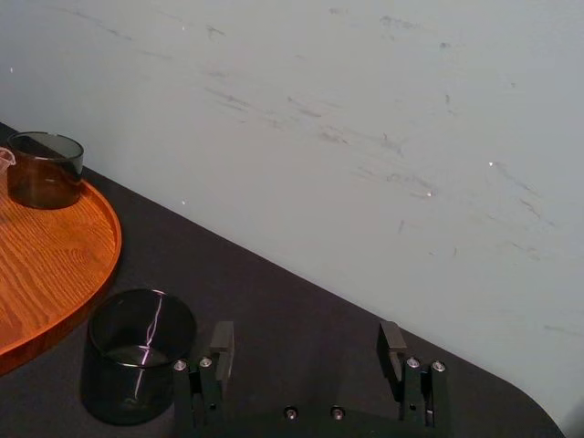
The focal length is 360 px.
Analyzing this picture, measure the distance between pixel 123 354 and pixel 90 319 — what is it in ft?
0.211

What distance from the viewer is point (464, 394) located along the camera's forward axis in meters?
0.354

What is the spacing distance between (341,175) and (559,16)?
0.726 feet

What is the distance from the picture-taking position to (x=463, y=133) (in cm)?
33.4

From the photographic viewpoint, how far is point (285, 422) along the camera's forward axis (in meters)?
0.118

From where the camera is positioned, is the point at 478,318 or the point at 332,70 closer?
the point at 332,70

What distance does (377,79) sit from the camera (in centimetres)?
34.2

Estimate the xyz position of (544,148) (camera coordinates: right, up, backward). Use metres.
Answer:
(0.224, 0.068, -0.318)

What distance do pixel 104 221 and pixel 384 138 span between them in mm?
310

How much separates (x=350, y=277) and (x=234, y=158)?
193 mm

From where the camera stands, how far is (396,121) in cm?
34.9

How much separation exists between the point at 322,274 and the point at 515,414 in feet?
0.785

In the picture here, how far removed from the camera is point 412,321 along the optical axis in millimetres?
412

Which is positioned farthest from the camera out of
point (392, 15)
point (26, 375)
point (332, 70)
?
point (332, 70)

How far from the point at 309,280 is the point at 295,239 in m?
0.054

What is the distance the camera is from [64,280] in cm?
30.2

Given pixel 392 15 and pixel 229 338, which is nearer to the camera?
pixel 229 338

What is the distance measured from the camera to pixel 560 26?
11.34 inches

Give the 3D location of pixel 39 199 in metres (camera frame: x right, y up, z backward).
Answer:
(-0.258, 0.026, -0.361)

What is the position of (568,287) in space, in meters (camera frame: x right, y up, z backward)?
(0.270, -0.062, -0.350)

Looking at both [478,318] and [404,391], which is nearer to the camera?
[404,391]

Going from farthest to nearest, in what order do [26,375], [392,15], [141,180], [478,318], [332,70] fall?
[141,180] > [478,318] > [332,70] > [392,15] > [26,375]

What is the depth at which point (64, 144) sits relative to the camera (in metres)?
0.388
